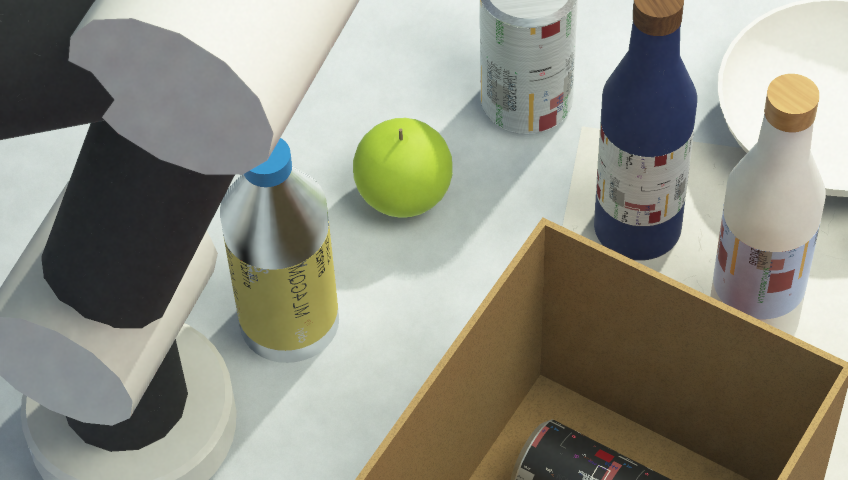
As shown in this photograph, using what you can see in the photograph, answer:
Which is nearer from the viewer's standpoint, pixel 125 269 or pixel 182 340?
pixel 125 269

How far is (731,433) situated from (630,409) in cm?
7.5

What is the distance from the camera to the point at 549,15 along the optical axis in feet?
4.63

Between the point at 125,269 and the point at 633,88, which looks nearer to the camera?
the point at 125,269

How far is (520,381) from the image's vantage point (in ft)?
4.44

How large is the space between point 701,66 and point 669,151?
0.684 feet

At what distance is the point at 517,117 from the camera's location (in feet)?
4.89

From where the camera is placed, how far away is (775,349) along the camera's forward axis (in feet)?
3.99

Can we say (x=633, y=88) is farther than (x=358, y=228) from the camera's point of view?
No

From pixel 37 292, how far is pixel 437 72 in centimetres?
43.8

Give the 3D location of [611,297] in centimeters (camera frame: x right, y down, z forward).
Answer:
(11.2, 3.4, 127.1)

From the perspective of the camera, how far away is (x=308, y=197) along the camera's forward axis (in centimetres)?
130.2

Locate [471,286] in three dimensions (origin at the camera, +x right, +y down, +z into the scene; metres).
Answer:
(0.032, 0.031, 1.434)

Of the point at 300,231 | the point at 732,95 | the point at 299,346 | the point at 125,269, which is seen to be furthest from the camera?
the point at 732,95

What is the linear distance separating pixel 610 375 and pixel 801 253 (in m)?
0.14

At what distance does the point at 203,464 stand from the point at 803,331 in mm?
402

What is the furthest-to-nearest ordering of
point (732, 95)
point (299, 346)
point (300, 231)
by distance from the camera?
point (732, 95) → point (299, 346) → point (300, 231)

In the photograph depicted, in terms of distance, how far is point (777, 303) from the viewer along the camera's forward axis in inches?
53.20

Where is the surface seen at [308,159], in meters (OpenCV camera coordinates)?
(-0.081, -0.057, 1.500)

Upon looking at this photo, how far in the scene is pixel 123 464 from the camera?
1.32 m

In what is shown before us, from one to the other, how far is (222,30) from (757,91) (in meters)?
0.67

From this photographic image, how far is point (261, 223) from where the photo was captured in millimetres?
1292

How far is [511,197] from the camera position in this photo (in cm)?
147.6
